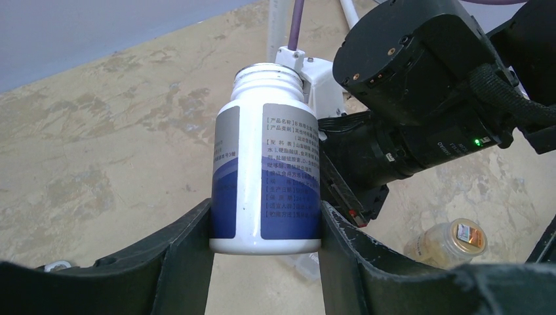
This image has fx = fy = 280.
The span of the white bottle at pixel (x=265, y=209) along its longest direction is 3 inches.
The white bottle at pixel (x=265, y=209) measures 2 inches across.
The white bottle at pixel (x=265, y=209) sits 4 inches from the camera.
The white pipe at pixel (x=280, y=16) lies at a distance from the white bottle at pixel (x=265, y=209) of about 14 inches.
